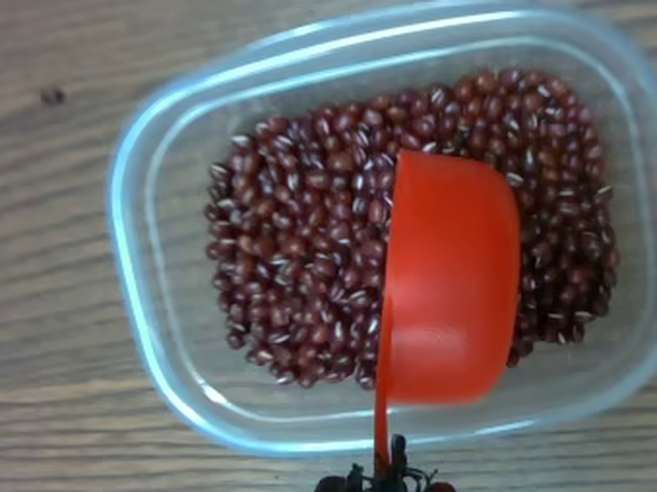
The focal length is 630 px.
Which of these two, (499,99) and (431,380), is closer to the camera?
(431,380)

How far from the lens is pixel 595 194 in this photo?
0.189 meters

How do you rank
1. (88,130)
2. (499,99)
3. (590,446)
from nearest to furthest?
1. (499,99)
2. (590,446)
3. (88,130)

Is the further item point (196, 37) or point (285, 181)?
point (196, 37)

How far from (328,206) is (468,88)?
5.8 centimetres

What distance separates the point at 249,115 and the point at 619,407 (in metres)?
0.176

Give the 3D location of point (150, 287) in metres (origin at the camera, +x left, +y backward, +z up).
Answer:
(0.052, -0.192, -0.013)

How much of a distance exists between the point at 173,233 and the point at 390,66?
3.29 inches

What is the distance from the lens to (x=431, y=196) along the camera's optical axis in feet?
0.440

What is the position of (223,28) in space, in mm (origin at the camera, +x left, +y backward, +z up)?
(39, -251, 82)

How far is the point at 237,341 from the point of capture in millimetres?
212

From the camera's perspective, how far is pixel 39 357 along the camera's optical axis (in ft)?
0.940

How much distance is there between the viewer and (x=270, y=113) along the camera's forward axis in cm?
20.4

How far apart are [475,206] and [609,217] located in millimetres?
80

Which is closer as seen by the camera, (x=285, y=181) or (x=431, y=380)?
(x=431, y=380)

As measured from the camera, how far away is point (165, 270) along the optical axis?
199 millimetres

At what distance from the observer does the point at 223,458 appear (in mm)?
274

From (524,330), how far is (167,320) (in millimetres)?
110

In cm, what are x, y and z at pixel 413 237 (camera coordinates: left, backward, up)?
(-1.8, -13.0, 0.2)

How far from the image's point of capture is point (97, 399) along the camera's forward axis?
0.283m

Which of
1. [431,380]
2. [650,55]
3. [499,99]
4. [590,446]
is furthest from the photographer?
[590,446]

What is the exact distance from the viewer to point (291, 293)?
0.212 meters

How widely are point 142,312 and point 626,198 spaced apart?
14.6 cm
